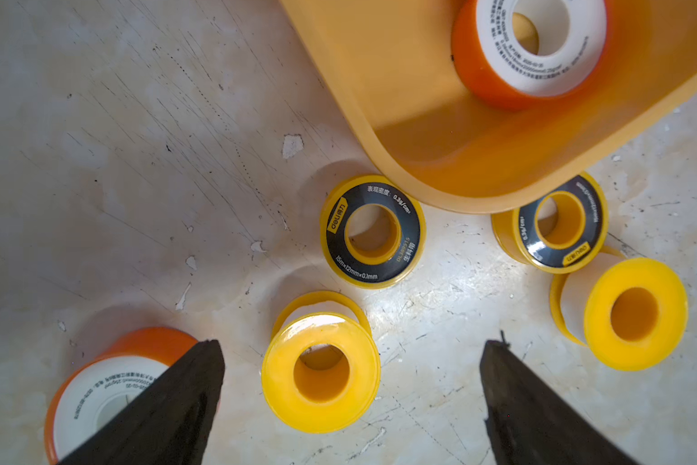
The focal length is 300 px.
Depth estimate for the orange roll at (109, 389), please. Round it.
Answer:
0.14 metres
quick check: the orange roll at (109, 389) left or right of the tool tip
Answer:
left
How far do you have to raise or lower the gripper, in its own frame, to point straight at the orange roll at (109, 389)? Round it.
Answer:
0.05 metres down
